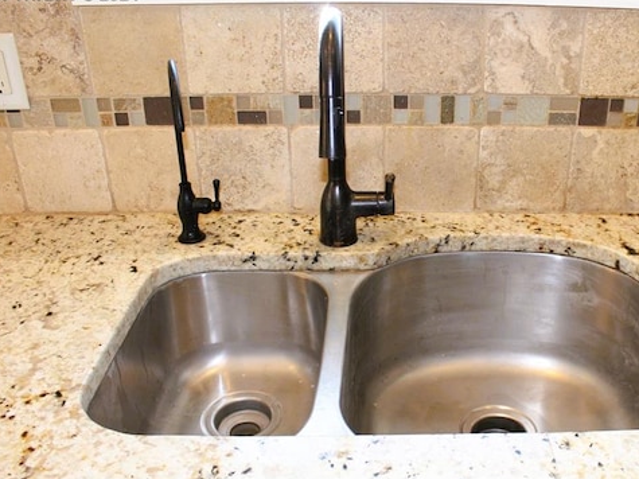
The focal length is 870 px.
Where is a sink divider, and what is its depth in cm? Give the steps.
Pixel: (332, 354)
Endpoints: (324, 435), (341, 272)
Span in pixels = √((341 - 324)² + (435 - 272)²) = 164 px
Real span ≈ 20.2 cm
Depth = focal length · real span / span in pixels = 870 · 20.2 / 164 = 107.2 cm
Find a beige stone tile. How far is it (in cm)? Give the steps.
Pixel: (533, 50)
Endpoints: (486, 57), (580, 45)
Span in pixels = √((580 - 486)² + (57 - 45)²) = 95 px
Real span ≈ 14.4 cm
Depth = focal length · real span / span in pixels = 870 · 14.4 / 95 = 131.9 cm
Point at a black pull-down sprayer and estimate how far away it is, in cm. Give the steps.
Pixel: (335, 144)
Endpoints: (324, 10), (351, 244)
Span in pixels = √((351 - 324)² + (244 - 10)²) = 236 px
Real span ≈ 33.6 cm
Depth = focal length · real span / span in pixels = 870 · 33.6 / 236 = 123.9 cm
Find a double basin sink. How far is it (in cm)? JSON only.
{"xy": [404, 354], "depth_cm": 136.4}
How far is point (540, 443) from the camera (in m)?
0.926
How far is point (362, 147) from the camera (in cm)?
137.1
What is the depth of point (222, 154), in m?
1.367
